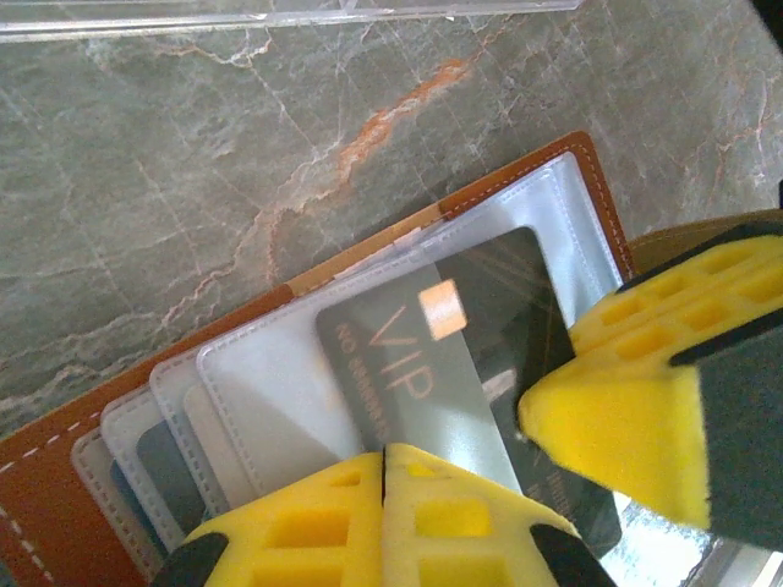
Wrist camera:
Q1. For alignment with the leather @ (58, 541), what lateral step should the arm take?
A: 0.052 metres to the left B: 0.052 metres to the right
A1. A

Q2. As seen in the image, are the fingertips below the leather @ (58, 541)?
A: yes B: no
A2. B

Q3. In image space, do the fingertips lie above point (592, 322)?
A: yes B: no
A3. B

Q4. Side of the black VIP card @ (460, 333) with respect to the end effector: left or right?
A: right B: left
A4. A

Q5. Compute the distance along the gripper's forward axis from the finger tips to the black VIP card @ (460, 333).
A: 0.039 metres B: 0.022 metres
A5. B

